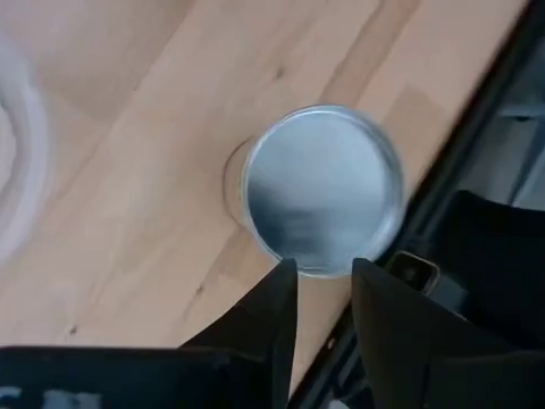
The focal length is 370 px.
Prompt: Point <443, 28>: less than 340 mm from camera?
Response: Yep.

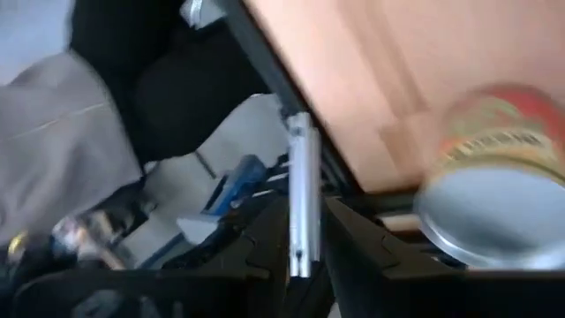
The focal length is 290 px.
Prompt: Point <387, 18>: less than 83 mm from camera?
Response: Nope.

